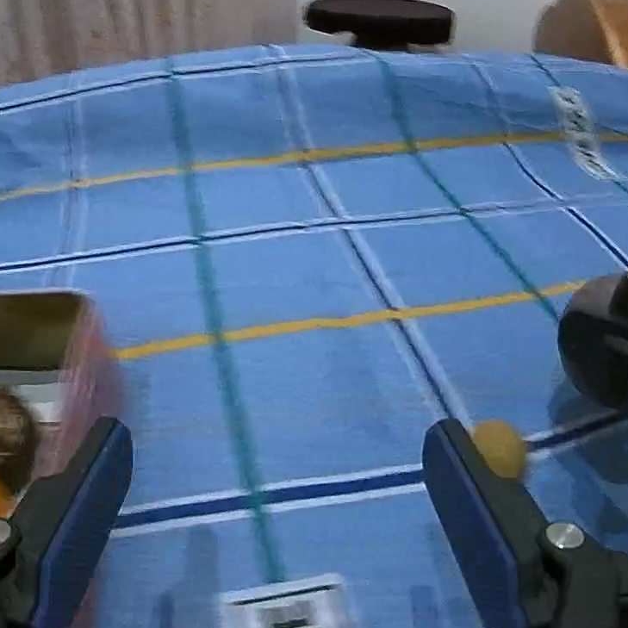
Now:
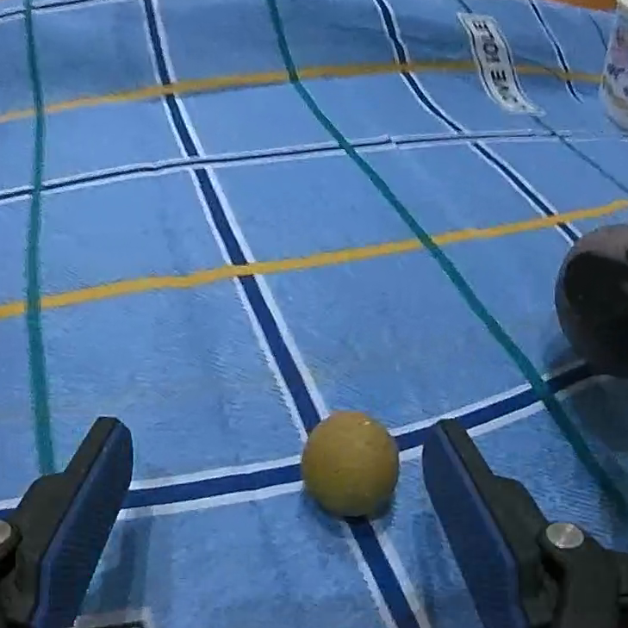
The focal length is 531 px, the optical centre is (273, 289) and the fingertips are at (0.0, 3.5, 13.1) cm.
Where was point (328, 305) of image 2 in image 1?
[464, 343]
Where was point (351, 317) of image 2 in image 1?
[484, 353]
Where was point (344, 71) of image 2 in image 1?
[455, 142]
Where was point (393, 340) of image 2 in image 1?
[515, 371]
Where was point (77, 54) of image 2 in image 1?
[219, 119]
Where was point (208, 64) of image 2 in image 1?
[340, 134]
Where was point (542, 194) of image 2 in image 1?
[625, 251]
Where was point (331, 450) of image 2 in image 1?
[479, 451]
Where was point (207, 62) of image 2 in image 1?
[338, 132]
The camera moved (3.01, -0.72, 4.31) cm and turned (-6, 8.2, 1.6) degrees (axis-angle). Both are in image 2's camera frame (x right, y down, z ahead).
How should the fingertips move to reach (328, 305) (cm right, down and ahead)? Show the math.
Match in image 1: (464, 343)
Lens distortion: too large to triangulate
Depth ≈ 18.4 cm
Right of the camera = (x − centre x) × depth ÷ focal length = (328 − 273) × 18.4 ÷ 531 = 1.9 cm
Down from the camera = (y − centre y) × depth ÷ focal length = (305 − 289) × 18.4 ÷ 531 = 0.6 cm
Offset = (right, down, depth) − fingertips = (1.9, 0.6, 18.4) − (0.0, 3.5, 13.1) = (1.9, -2.9, 5.3) cm
Between the fingers? no
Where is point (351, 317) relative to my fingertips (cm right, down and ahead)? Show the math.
Match in image 1: (484, 353)
Lens distortion: too large to triangulate
Depth ≈ 18.1 cm
Right of the camera = (x − centre x) × depth ÷ focal length = (351 − 273) × 18.1 ÷ 531 = 2.7 cm
Down from the camera = (y − centre y) × depth ÷ focal length = (317 − 289) × 18.1 ÷ 531 = 1.0 cm
Offset = (right, down, depth) − fingertips = (2.7, 1.0, 18.1) − (0.0, 3.5, 13.1) = (2.7, -2.5, 5.0) cm
Between the fingers? no
